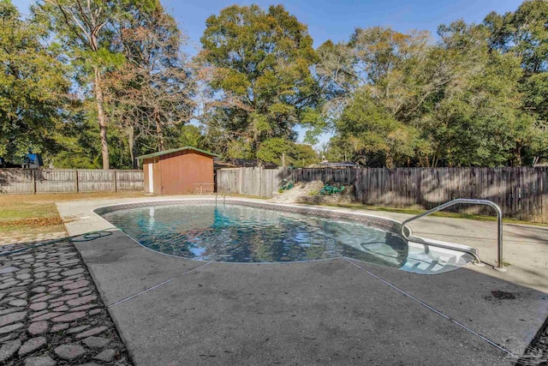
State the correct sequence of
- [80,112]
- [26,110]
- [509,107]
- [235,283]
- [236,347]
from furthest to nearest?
[80,112] → [26,110] → [509,107] → [235,283] → [236,347]

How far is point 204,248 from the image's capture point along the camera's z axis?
18.0 feet

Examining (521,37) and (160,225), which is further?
(521,37)

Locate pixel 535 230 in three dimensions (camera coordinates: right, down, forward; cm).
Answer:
(541, 97, 564)

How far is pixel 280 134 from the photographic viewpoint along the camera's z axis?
25.8 meters

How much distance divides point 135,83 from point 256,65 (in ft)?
33.5

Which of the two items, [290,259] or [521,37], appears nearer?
[290,259]

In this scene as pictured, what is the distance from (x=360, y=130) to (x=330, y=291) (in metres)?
14.3

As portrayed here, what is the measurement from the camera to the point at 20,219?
7.18 metres

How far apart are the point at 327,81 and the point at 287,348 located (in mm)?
26085

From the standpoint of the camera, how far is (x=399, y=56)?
66.0 ft

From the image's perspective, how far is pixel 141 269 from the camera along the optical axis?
3.40 m

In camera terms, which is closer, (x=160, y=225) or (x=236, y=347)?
(x=236, y=347)

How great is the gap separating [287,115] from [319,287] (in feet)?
77.4

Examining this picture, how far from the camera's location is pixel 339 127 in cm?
1681

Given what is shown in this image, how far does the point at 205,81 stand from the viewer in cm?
2100

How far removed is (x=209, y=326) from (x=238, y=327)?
8.9 inches

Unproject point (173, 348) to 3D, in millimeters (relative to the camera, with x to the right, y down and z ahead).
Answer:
(-683, 1123, 1854)

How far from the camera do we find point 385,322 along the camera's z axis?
7.14ft

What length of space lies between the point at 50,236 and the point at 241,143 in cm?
1935

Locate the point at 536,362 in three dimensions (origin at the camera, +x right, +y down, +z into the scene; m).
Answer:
(1.70, 1.16, 1.77)

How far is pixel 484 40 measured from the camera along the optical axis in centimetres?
1997

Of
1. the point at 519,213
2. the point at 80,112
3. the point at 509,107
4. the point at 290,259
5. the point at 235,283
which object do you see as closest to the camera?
the point at 235,283
